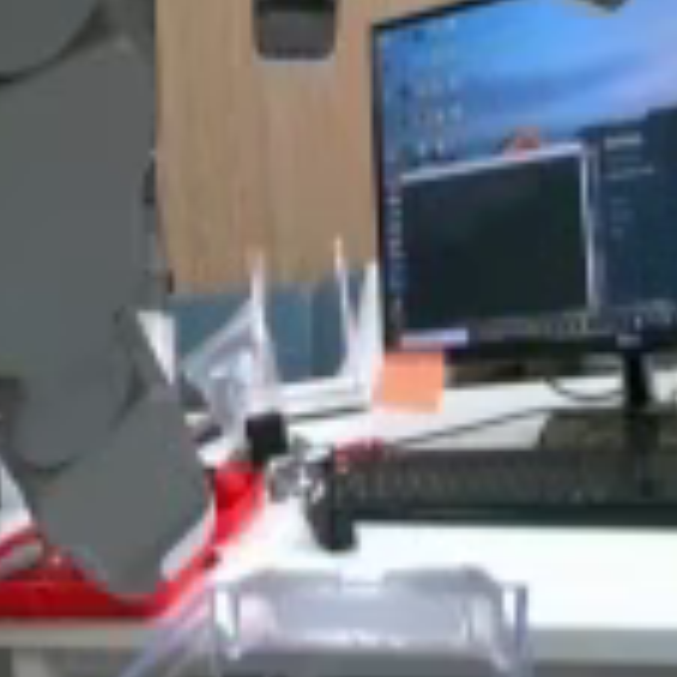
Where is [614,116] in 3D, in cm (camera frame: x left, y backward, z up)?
(-29.5, -90.2, 18.1)

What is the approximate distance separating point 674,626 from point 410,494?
0.287 metres

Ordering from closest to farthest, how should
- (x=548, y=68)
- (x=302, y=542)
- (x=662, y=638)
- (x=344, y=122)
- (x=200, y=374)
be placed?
(x=662, y=638), (x=302, y=542), (x=548, y=68), (x=200, y=374), (x=344, y=122)

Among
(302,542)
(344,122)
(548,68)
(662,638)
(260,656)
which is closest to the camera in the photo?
(260,656)

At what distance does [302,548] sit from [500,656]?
0.509m

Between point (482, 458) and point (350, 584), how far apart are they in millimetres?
625

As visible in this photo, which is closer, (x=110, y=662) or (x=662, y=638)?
(x=662, y=638)

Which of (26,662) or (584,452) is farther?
(584,452)

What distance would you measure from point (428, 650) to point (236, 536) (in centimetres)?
55.6

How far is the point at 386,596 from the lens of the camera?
259mm

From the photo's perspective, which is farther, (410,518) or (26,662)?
(410,518)

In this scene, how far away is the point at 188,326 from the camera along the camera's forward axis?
2.627 meters

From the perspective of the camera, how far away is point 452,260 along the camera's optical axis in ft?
3.173

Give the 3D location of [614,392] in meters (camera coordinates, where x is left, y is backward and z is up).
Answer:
(-0.353, -1.103, -0.050)

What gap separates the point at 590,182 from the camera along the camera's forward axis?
91.1 cm

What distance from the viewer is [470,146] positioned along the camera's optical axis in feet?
3.160

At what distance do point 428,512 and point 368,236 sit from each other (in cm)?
206.6

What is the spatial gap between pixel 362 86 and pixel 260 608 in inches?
102.45

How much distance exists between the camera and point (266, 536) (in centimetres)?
78.5

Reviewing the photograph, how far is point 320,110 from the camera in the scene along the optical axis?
281.3 centimetres

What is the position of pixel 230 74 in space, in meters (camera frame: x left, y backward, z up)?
(0.388, -2.887, 0.715)

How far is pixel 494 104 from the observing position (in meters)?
0.954

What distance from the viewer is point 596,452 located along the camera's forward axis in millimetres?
837
